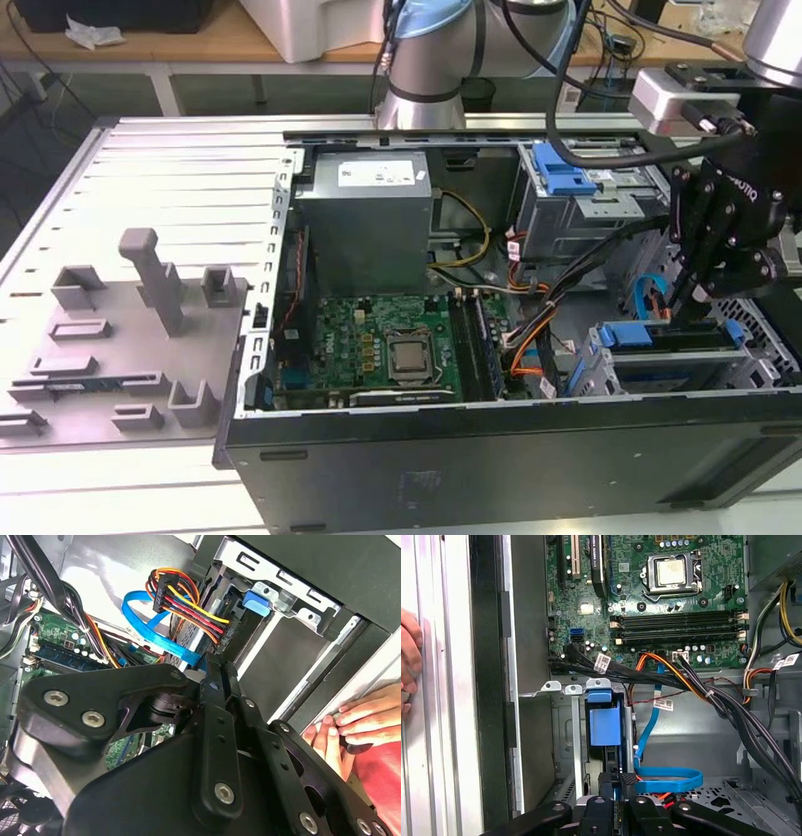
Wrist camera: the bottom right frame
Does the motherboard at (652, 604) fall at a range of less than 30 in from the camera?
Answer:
yep
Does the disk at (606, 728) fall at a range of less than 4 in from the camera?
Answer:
nope
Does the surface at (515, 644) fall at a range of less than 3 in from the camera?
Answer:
nope
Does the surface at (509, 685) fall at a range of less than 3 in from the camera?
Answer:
nope
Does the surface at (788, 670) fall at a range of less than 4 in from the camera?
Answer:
nope
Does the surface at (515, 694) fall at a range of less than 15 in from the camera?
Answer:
yep
